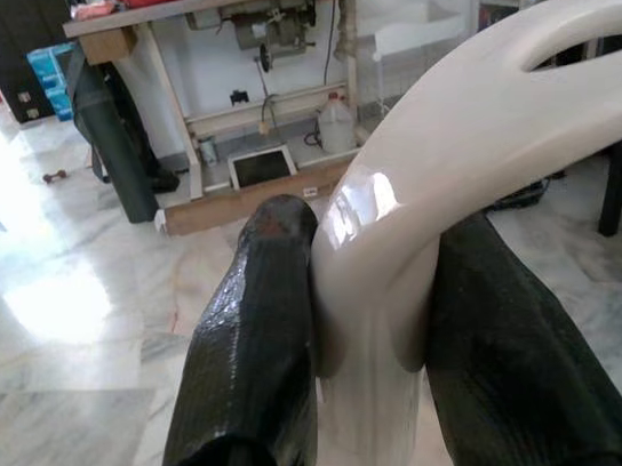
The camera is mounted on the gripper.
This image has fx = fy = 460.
Estimate, in the real 3D scene, the distance from the point at column 403, row 443 to the point at column 437, row 278.
0.051 m
Distance to the point at column 403, row 443 exceeds distance to the point at column 359, row 305 by how much?
0.036 m
Please tell me the depth of the point at column 595, row 280 as seen from the camera.
1.120 m
Say the depth of the point at column 614, row 289.
1.085 m
Is the point at column 364, row 428 farther from the camera than the point at column 66, row 393, or is it the other way around?
the point at column 66, row 393
Where along the depth axis is the point at column 437, row 278, counting from the camera?
0.071 m
